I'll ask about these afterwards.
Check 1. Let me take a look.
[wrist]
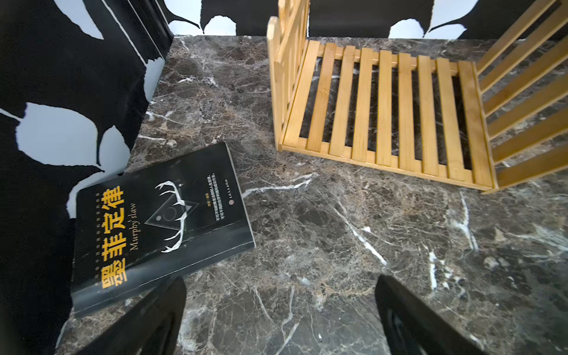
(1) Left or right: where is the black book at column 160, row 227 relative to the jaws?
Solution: left
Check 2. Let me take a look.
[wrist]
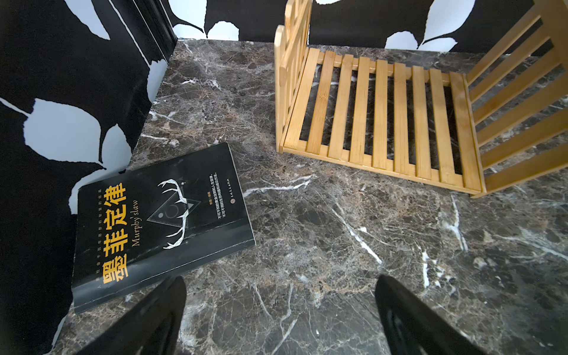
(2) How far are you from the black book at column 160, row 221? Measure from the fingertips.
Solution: 0.223 meters
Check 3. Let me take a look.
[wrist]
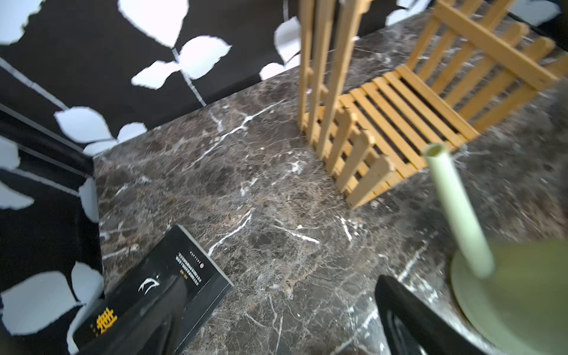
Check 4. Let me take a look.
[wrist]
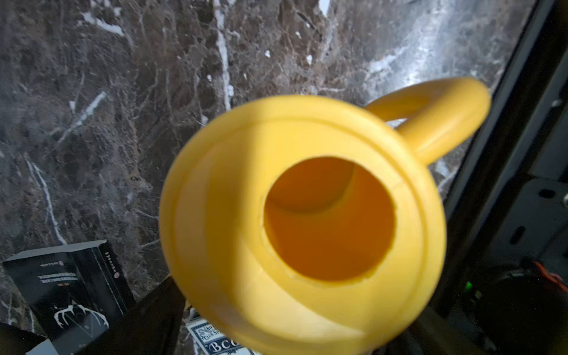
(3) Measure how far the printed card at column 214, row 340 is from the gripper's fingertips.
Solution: 0.204 meters
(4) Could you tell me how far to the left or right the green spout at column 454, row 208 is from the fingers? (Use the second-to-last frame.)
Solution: right by 0.187 meters
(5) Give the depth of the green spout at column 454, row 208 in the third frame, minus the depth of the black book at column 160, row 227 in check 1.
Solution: -0.040 meters
